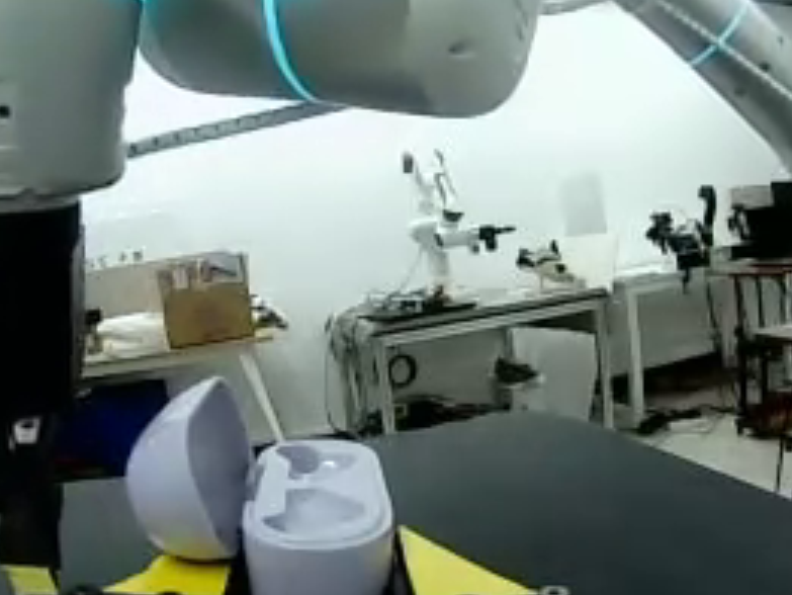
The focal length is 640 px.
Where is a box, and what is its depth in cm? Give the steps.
Pixel: (201, 286)
Edge pixels: (161, 305), (248, 293)
Size in the image = sqrt((248 - 161)**2 + (305 - 293)**2) = 88 px
Real size ~ 34.7 cm
Distance = focal length * real size / size in the image = 640 * 34.7 / 88 = 252.4 cm
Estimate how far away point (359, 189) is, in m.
3.162
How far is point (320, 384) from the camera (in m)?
3.103
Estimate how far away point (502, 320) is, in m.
2.321
